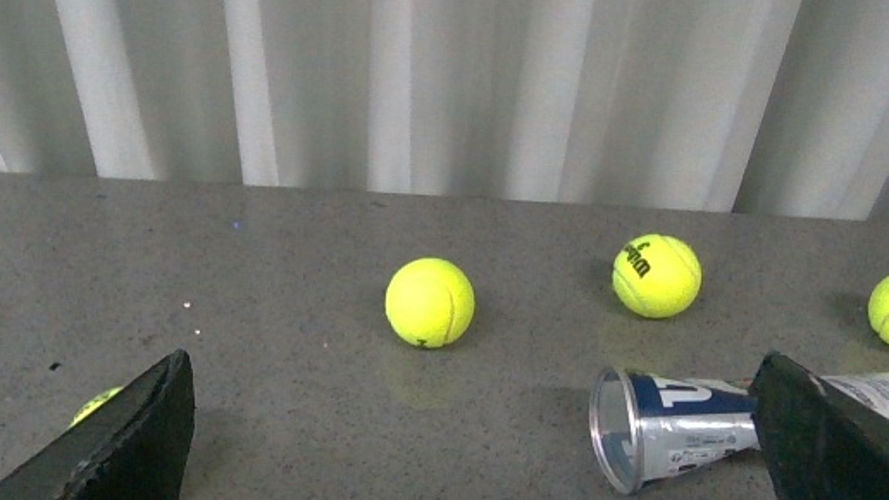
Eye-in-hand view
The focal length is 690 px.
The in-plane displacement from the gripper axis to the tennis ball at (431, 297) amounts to 0.011 meters to the right and 0.217 meters down.
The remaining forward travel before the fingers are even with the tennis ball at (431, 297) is 0.333 meters.
